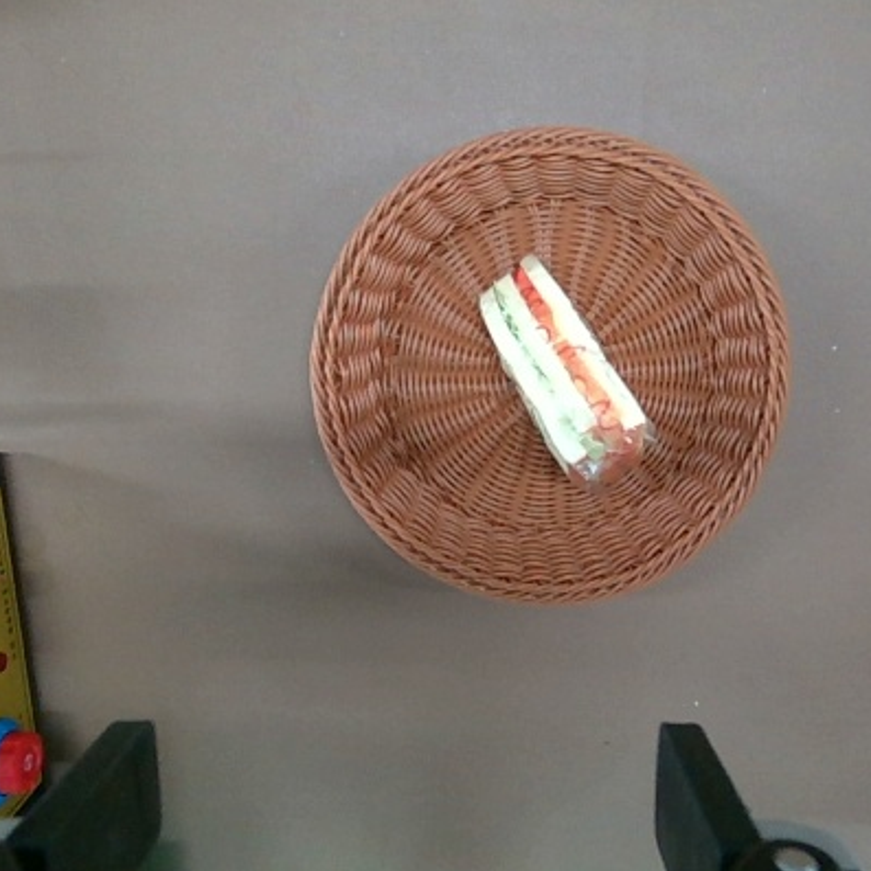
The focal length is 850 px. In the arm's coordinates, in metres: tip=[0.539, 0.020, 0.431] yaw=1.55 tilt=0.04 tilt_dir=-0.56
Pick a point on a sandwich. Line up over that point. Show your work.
Sandwich: pixel (567, 369)
Spot straight below the gripper: (469, 415)
Gap right in the image ≈ 0.056 m
Gap up in the image ≈ 0.039 m
Image right, in the arm's axes = (cos(yaw), sin(yaw)) = (cos(1.55), sin(1.55)) = (0.021, 1.000)
Image up, in the arm's axes = (-sin(yaw), cos(yaw)) = (-1.000, 0.021)
Move = gap right * image right + gap up * image up = 0.056 * (0.021, 1.000) + 0.039 * (-1.000, 0.021) = (-0.038, 0.057) m
Goal = tip + move = (0.539, 0.020) + (-0.038, 0.057) = (0.501, 0.077) m
Length of the move = sqrt((-0.038)^2 + 0.057^2) = 0.069 m
Already lined up (within 0.02 m)? 0.069 >= 0.02, so no
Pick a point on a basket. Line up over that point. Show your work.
Basket: pixel (431, 453)
Spot straight below the gripper: (469, 415)
Gap right in the image ≈ -0.026 m
Gap up in the image ≈ -0.025 m
Image right, in the arm's axes = (cos(yaw), sin(yaw)) = (cos(1.55), sin(1.55)) = (0.021, 1.000)
Image up, in the arm's axes = (-sin(yaw), cos(yaw)) = (-1.000, 0.021)
Move = gap right * image right + gap up * image up = -0.026 * (0.021, 1.000) + (-0.025) * (-1.000, 0.021) = (0.024, -0.027) m
Goal = tip + move = (0.539, 0.020) + (0.024, -0.027) = (0.563, -0.007) m
Length of the move = sqrt(0.024^2 + (-0.027)^2) = 0.036 m
Already lined up (within 0.02 m)? 0.036 >= 0.02, so no
